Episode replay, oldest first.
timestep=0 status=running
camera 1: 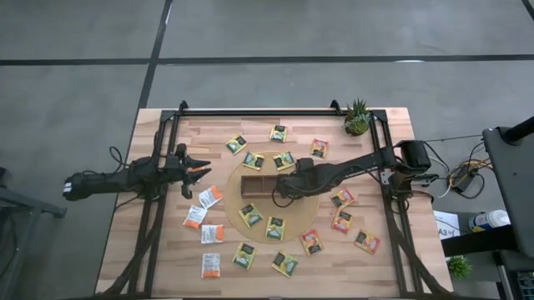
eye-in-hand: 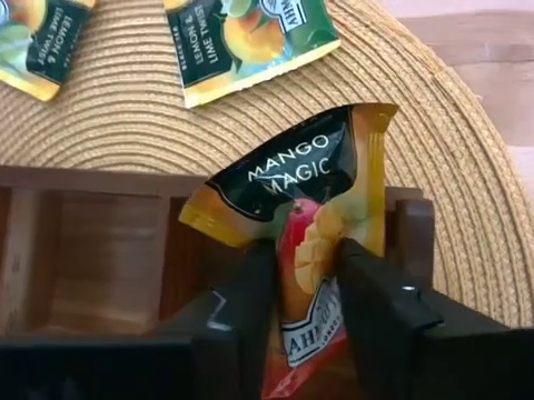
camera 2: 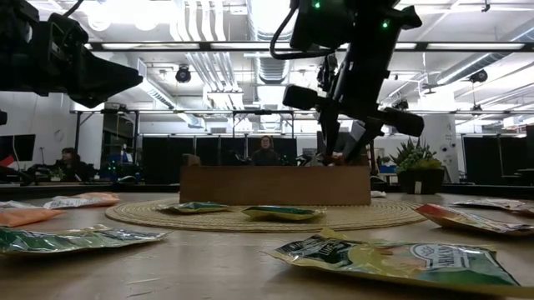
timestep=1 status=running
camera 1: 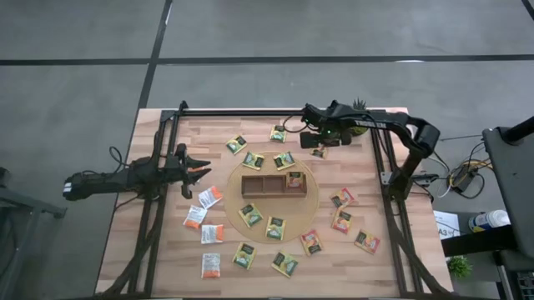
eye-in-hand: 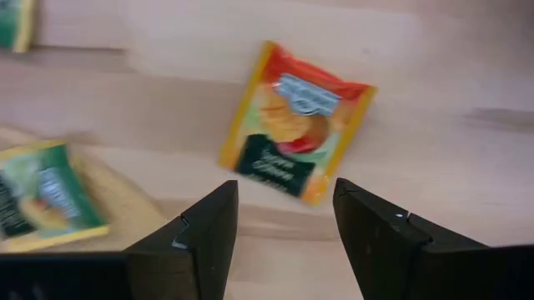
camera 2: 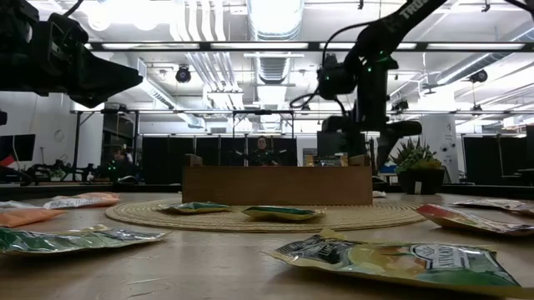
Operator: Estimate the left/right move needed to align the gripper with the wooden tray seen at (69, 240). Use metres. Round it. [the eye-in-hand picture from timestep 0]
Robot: 0.11m to the left
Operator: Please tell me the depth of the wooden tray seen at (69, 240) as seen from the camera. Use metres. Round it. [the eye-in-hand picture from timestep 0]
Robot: about 0.17m
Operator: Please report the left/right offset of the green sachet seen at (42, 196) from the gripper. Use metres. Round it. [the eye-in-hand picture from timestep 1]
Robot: 0.14m to the left
